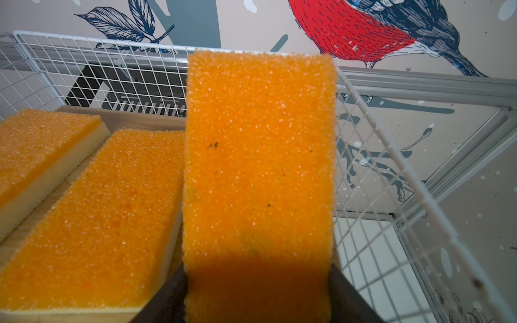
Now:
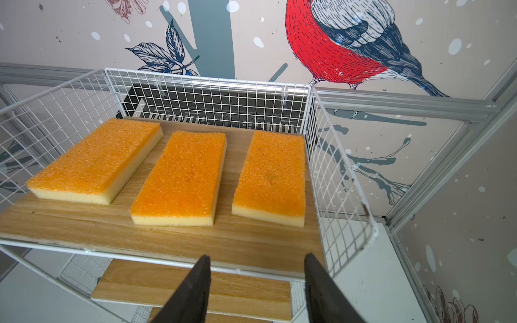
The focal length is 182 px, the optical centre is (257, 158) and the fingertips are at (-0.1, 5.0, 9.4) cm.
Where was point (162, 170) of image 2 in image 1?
[75, 202]
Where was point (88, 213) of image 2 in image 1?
out of view
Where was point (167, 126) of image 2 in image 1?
[121, 120]
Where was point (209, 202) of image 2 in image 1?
[144, 277]
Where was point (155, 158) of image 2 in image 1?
[78, 175]
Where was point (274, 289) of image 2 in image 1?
out of view
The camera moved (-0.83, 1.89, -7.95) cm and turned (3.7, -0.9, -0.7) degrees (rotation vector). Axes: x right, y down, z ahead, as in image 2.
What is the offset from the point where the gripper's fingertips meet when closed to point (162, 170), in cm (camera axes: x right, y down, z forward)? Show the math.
Match in image 1: (75, 202)
Lens distortion: small
Without the rotation = (75, 202) rotated by (-3.7, 0.9, 0.7) degrees = (77, 212)
Disparity in x = 77 - 162 = -85 px
Pixels from centre = 77 - 257 = -180 px
Depth = (focal length * move right - pixels from centre * move ahead) / disparity = (182 * (-0.83) - (-180) * (-7.95)) / (-85) = (-151.06 - 1431) / (-85) = -1582.06 / (-85) = 18.6 cm
Right of the camera = (x - centre x) * depth / focal length = (162 - 257) * 18.6 / 182 = -9.7 cm
Down from the camera = (y - centre y) * depth / focal length = (170 - 158) * 18.6 / 182 = 1.2 cm
Offset = (right, down, depth) - fingertips = (-9.7, 1.2, 18.6) - (-0.1, 5.0, 9.4) = (-9.6, -3.8, 9.2) cm
Would closing now pinch that exact spot? no
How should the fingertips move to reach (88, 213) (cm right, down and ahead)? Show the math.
Match in image 1: out of view, so can't triangulate
Estimated depth ~ 17.1 cm
Right of the camera ~ -16.0 cm
Down from the camera ~ 4.8 cm
Offset = (right, down, depth) - fingertips = (-16.0, 4.8, 17.1) - (-0.1, 5.0, 9.4) = (-15.9, -0.2, 7.7) cm
Would closing now pinch that exact spot? no
